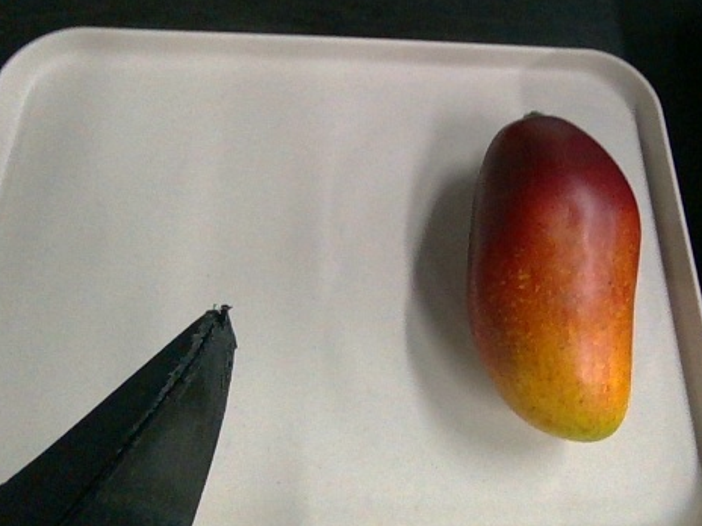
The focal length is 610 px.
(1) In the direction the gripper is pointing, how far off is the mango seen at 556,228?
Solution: About 9.3 cm.
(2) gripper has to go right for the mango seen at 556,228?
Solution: Yes.
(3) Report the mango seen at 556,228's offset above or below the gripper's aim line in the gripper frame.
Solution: Down by 5.0 cm.
